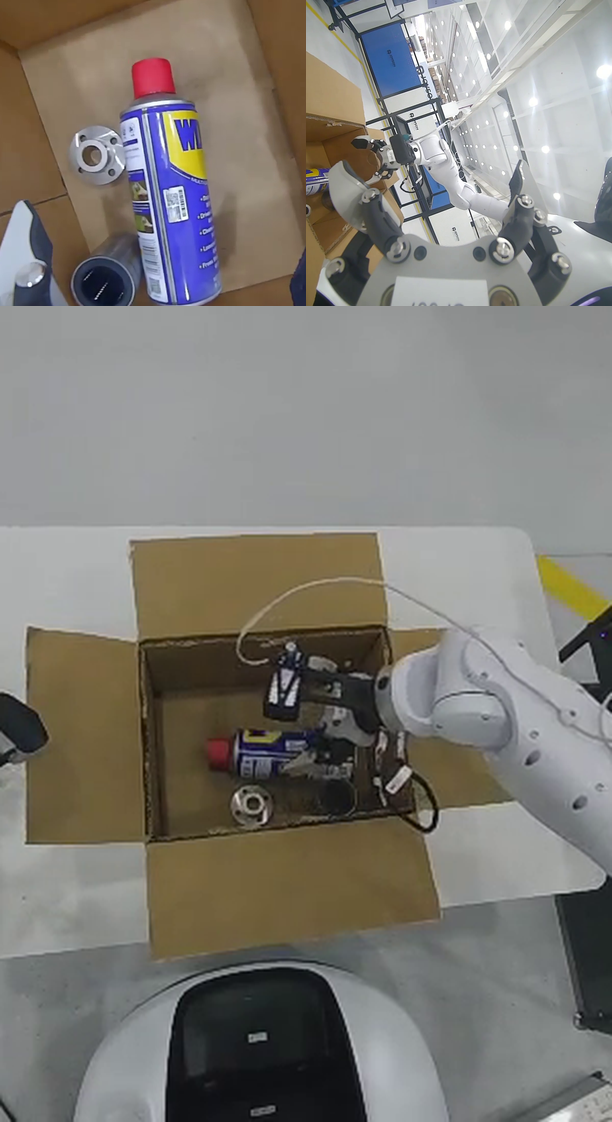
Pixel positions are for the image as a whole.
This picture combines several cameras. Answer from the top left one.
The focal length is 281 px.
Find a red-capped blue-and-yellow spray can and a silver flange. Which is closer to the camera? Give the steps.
Red-capped blue-and-yellow spray can: at (171, 201), depth: about 20.5 cm
Silver flange: at (96, 155), depth: about 26.6 cm
Comparison: 20.5 < 26.6
Answer: red-capped blue-and-yellow spray can
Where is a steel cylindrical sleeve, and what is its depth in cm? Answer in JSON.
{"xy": [107, 283], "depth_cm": 22.5}
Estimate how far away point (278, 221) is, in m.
0.266
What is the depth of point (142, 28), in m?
0.251
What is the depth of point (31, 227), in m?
0.103
